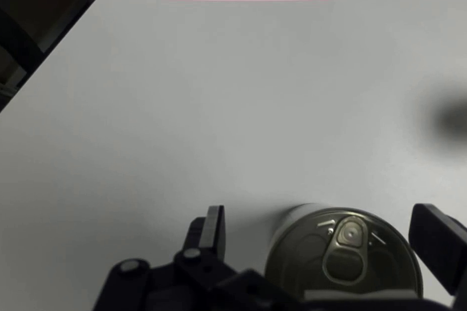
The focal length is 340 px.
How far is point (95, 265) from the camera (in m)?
0.28
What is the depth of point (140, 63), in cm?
28.5
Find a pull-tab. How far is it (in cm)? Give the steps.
Location: (346, 252)
Endpoints: (343, 284), (346, 217)
Apparent size = sqrt((346 - 343)^2 + (284 - 217)^2) = 67 px
Physical size ≈ 3.2 cm
Distance from the camera = focal length * physical size / apparent size = 340 * 3.2 / 67 = 16.2 cm
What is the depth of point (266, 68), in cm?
27.7
